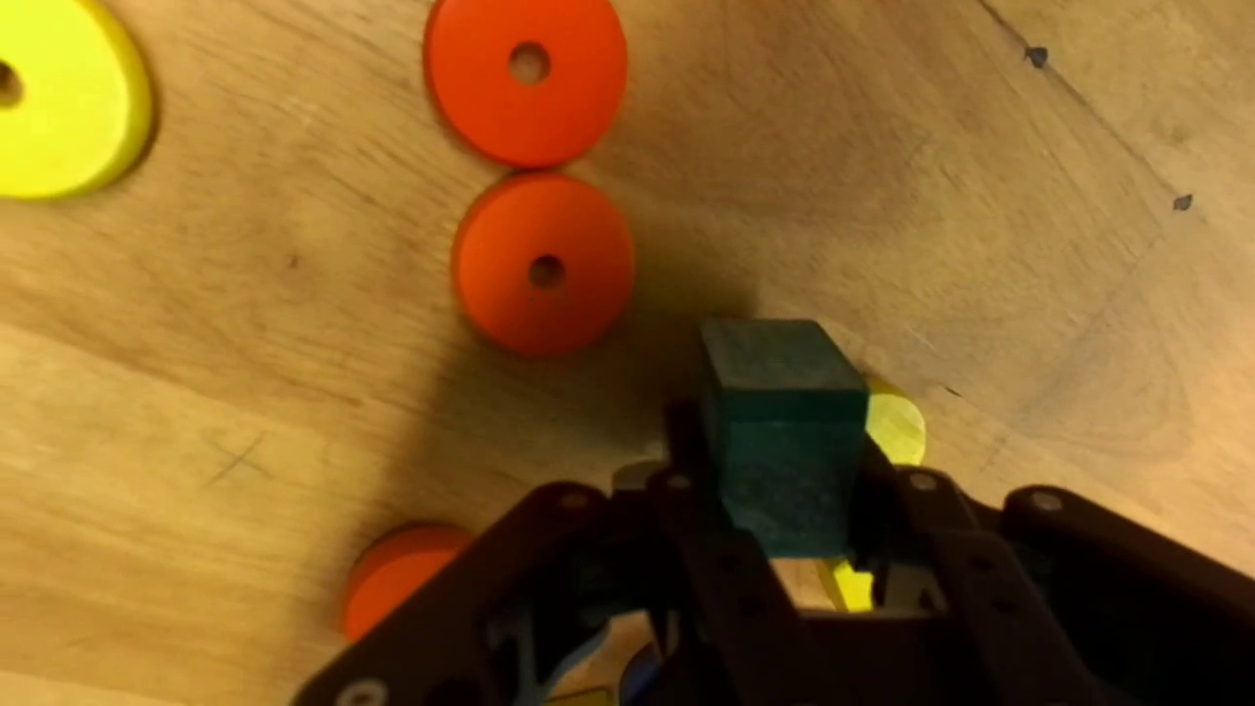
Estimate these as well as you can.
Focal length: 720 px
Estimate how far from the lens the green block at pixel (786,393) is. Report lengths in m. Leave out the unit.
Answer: 0.132
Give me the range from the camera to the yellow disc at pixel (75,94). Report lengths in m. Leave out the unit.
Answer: 0.113
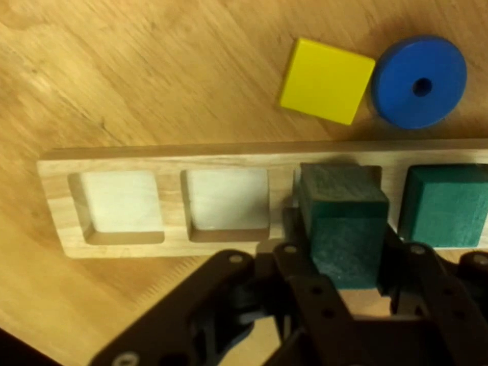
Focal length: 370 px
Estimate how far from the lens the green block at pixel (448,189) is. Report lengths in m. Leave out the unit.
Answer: 0.157
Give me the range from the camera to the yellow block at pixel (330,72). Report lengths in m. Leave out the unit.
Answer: 0.150
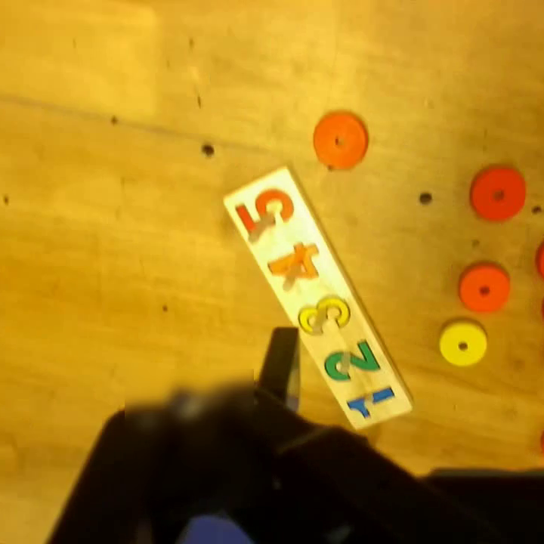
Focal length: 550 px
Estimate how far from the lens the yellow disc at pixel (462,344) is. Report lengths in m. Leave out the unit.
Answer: 0.429
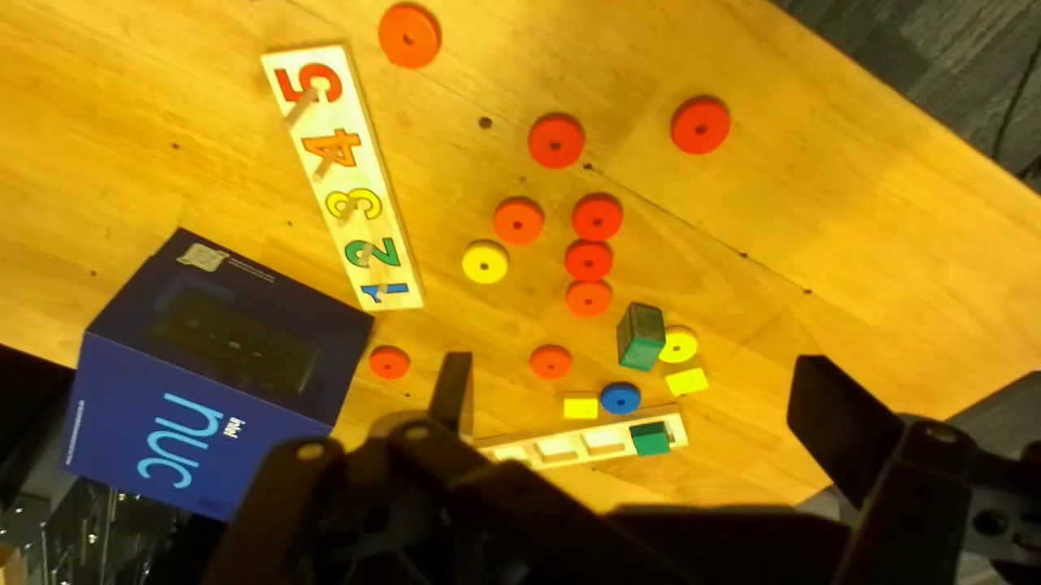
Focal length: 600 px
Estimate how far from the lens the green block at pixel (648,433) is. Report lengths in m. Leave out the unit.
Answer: 0.572
